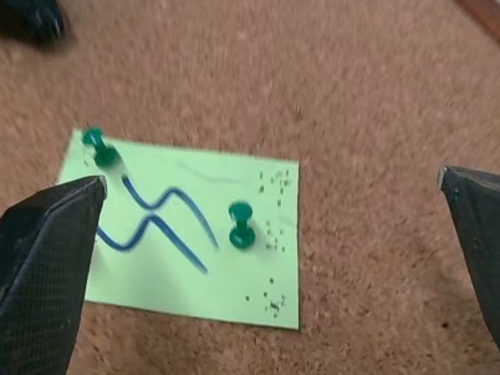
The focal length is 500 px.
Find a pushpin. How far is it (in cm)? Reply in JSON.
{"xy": [243, 236], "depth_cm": 14.3}
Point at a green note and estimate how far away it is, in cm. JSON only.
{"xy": [197, 274], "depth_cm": 13.8}
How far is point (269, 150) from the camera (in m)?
0.16
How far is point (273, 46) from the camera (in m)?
0.19
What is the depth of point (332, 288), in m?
0.14
